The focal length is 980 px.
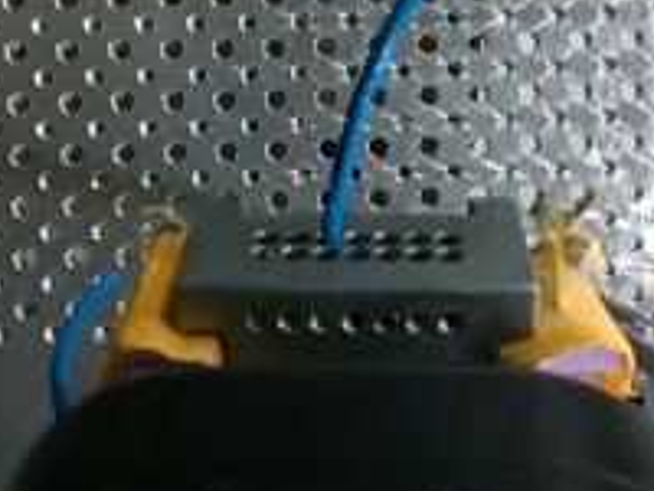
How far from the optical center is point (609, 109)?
39.3cm

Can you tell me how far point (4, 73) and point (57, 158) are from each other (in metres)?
0.039

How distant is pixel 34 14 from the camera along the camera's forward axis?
39.3 cm

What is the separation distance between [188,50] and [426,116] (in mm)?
99

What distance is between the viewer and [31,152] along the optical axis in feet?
1.313

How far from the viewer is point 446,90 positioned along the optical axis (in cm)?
39.3

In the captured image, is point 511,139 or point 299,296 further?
point 511,139

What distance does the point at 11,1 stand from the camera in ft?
1.298

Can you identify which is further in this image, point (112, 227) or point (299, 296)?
point (112, 227)

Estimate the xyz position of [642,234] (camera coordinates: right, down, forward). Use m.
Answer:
(0.128, -0.005, 0.396)

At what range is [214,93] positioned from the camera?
0.394m

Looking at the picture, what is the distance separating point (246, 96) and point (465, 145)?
0.296ft

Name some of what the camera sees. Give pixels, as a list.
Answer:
- dark connector (433, 253)
- blue cable (400, 14)

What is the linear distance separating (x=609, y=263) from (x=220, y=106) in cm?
17.0

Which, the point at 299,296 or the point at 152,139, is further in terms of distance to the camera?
the point at 152,139

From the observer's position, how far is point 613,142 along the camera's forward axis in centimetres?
39.4

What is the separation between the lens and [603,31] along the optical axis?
390 millimetres

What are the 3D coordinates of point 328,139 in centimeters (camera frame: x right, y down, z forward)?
(0.1, -4.3, 39.6)
